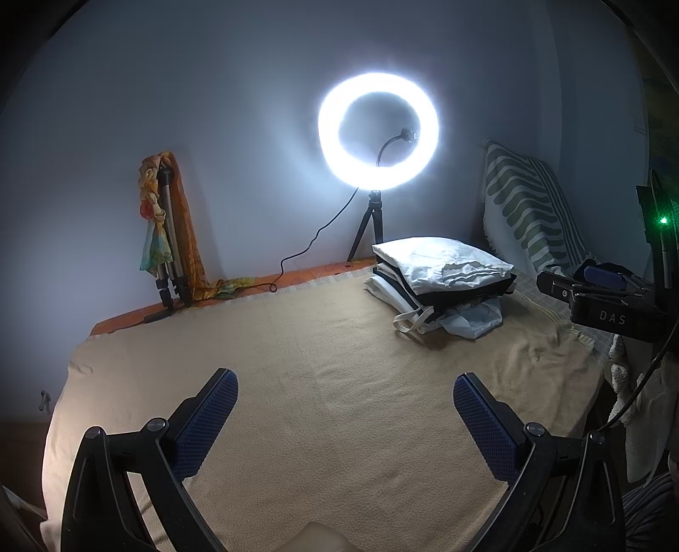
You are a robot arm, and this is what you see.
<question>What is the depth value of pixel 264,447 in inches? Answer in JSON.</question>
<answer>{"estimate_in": 9.9}</answer>
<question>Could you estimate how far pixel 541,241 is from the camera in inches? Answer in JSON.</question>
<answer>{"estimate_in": 25.6}</answer>
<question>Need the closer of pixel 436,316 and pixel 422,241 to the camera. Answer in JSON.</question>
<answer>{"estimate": "pixel 436,316"}</answer>
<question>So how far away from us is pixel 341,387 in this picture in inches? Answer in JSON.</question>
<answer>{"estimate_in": 13.2}</answer>
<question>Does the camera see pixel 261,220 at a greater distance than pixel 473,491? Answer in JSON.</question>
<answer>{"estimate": true}</answer>
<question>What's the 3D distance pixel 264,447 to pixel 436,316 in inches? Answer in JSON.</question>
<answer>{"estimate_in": 12.9}</answer>
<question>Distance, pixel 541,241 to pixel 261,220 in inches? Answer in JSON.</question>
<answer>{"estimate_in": 32.8}</answer>
